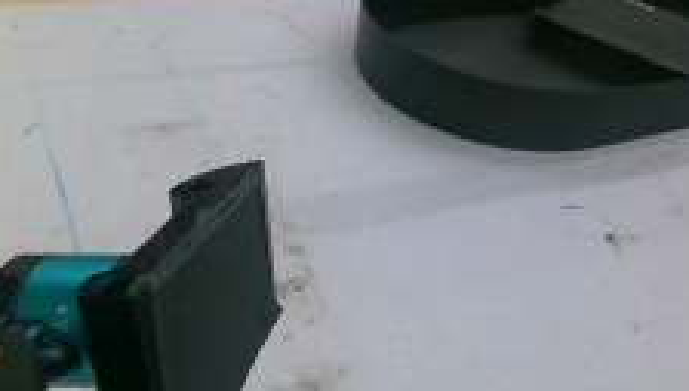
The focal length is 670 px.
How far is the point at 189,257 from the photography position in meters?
0.079

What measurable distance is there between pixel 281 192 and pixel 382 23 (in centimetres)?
14.8

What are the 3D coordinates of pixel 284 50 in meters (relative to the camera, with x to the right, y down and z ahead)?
(-0.028, -0.071, 0.339)

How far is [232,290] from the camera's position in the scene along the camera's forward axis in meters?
0.091

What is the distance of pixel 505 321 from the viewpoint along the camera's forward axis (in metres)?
0.204

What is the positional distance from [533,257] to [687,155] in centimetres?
11.6

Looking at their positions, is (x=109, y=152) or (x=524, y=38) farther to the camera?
(x=524, y=38)

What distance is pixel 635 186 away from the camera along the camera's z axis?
0.874 ft

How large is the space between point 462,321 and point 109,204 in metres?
0.124

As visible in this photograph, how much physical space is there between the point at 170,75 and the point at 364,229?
130mm

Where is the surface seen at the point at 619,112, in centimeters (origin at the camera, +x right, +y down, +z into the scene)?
(12.0, -3.7, 27.8)

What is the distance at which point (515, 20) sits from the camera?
1.284ft

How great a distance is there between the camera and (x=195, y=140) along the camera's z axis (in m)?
0.272

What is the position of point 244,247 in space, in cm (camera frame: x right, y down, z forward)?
(-1.3, 0.7, 9.4)

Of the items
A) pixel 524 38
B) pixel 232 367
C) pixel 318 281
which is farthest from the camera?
pixel 524 38

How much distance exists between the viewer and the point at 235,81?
1.019 ft

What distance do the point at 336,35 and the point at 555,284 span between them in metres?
0.196

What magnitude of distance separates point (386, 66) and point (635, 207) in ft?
0.405

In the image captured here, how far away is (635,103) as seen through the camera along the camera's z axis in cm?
27.9

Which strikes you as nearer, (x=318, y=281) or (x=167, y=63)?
(x=318, y=281)

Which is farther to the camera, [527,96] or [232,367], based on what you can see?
[527,96]

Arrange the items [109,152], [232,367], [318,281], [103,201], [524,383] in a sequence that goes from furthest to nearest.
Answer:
[109,152], [103,201], [318,281], [524,383], [232,367]

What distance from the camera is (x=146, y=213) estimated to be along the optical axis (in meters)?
0.235
